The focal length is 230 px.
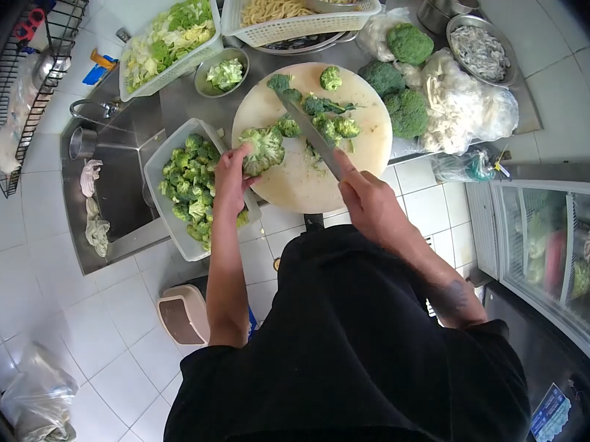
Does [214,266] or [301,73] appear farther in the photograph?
[301,73]

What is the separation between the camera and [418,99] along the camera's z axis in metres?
0.422

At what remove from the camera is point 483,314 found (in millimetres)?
268

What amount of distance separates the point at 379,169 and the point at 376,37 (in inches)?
15.14

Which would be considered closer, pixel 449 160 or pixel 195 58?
pixel 195 58

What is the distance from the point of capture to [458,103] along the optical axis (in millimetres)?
393

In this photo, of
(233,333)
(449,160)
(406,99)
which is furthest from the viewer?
(449,160)

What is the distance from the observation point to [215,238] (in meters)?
0.387

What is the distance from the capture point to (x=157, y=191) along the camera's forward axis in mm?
598

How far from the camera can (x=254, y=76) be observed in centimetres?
64.7

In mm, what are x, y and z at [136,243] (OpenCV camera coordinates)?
(-606, 83, 717)

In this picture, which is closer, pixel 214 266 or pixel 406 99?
pixel 214 266

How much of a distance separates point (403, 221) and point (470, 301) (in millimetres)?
190

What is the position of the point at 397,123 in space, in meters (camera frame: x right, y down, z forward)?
(0.242, -0.233, 0.468)

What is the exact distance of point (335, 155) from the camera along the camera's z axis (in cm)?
32.3

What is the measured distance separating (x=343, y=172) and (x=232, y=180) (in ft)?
0.622

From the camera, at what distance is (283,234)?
1.429 m

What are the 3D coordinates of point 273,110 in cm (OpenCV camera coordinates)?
(-5.1, -26.7, 50.4)

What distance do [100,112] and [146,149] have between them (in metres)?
0.450

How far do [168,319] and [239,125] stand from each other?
3.369ft

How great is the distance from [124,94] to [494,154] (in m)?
1.248

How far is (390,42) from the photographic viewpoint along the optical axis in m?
0.410

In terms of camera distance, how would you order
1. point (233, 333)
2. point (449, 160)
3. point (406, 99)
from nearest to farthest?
point (233, 333)
point (406, 99)
point (449, 160)
